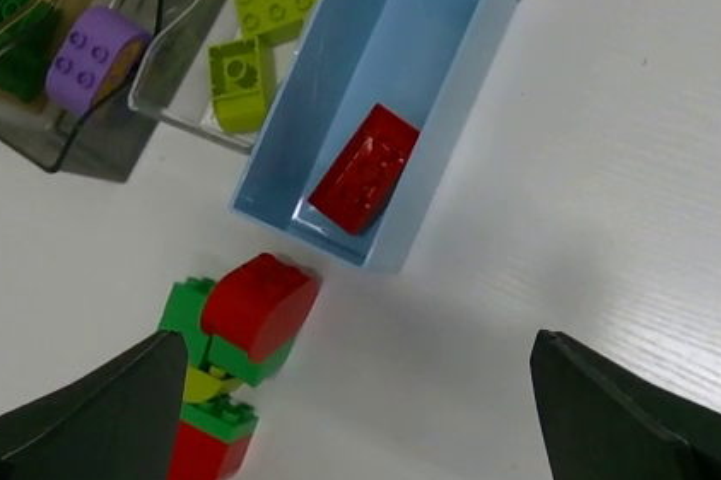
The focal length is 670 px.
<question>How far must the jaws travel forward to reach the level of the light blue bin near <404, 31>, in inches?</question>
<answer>10.0 inches</answer>
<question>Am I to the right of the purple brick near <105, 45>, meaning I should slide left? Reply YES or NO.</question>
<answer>YES</answer>
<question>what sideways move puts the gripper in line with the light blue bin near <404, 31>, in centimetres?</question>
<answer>2.4 centimetres right</answer>
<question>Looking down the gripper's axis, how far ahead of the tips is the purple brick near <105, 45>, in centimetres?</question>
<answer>24.4 centimetres</answer>
